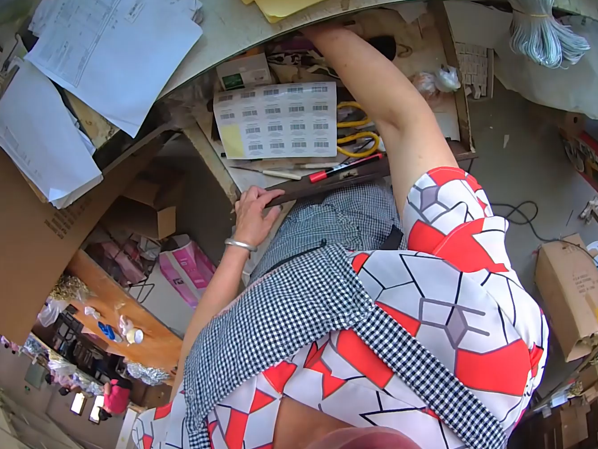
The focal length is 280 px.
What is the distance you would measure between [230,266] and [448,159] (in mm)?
366

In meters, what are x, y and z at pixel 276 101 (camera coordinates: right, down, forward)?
(-0.036, -0.209, 0.435)

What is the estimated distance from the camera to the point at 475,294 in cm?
13.8

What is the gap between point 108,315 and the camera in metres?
1.20

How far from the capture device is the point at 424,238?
200 millimetres

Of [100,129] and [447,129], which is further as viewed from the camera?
[447,129]

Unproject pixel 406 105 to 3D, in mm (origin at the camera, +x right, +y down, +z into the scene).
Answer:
(113, -130, 261)

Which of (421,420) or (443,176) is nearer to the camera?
(421,420)

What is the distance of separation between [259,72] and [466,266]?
42.7 centimetres

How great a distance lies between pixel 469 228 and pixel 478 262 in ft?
0.10

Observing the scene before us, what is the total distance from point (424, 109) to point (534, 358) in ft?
0.83

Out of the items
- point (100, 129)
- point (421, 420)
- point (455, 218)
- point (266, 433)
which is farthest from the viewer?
point (100, 129)

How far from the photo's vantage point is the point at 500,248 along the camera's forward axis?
6.48 inches

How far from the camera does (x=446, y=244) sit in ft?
0.59

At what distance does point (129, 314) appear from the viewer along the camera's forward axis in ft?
3.83

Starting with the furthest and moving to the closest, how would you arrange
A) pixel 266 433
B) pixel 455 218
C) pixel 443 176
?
pixel 443 176
pixel 455 218
pixel 266 433

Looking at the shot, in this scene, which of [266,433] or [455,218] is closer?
[266,433]

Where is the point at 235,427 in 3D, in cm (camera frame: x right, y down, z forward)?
(-5.0, 15.7, 16.9)

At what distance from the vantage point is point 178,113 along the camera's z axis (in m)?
0.43

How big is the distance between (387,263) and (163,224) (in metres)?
1.16

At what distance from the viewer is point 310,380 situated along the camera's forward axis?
171 millimetres

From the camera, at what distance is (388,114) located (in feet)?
0.92

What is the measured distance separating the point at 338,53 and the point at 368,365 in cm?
33.1
